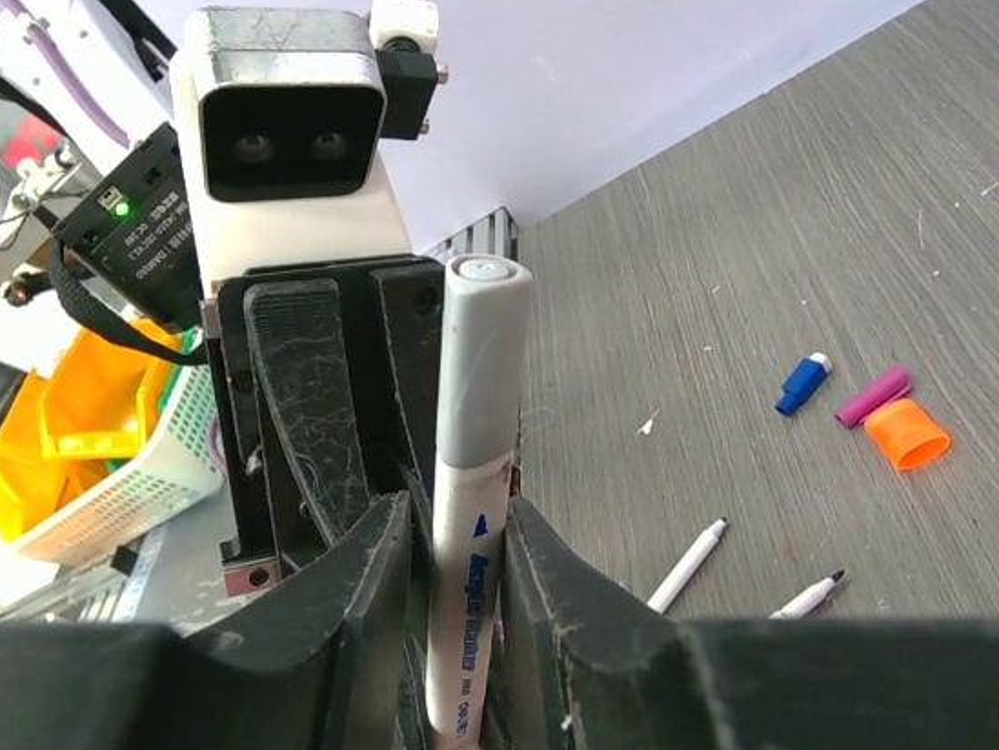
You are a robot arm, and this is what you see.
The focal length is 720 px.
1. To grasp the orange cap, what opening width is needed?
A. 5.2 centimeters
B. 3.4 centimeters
B.
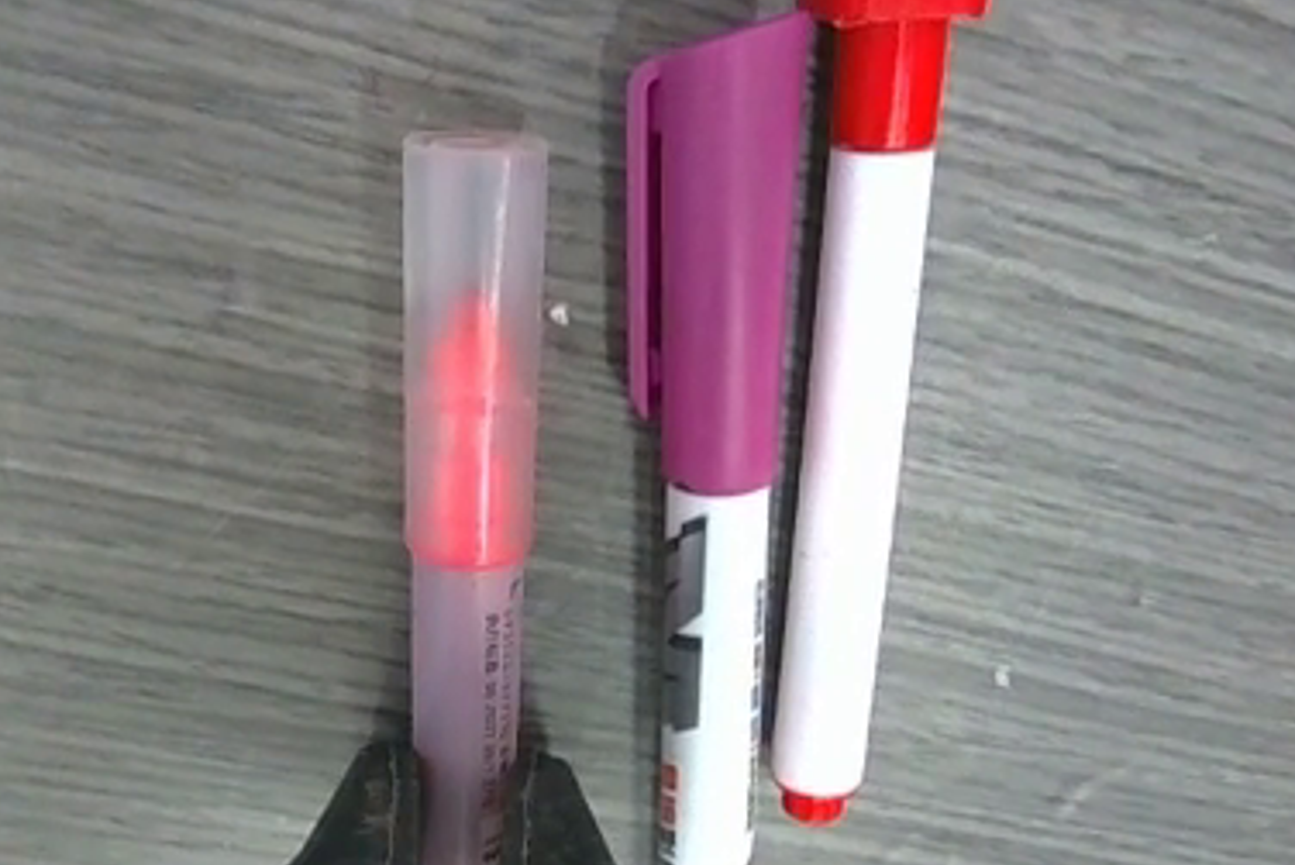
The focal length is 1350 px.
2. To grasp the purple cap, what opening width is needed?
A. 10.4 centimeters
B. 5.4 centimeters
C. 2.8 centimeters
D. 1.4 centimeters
D.
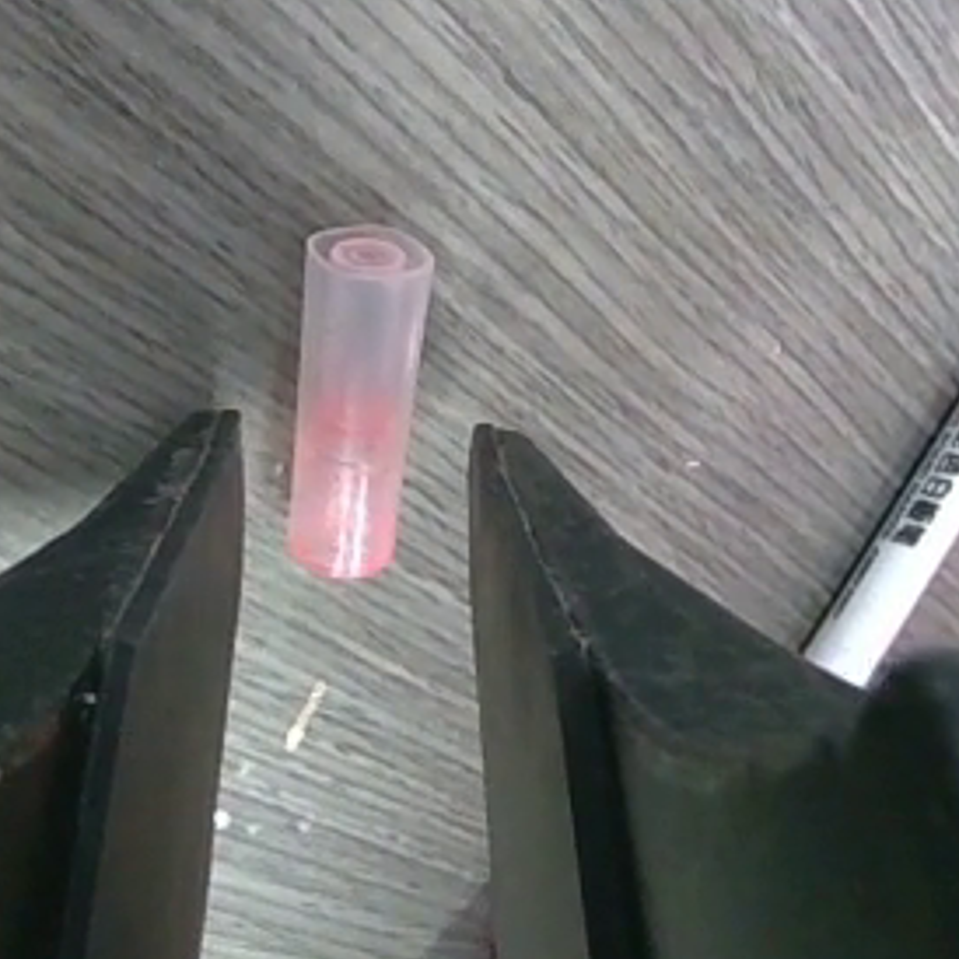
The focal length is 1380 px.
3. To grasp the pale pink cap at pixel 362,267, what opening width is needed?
1.2 centimeters
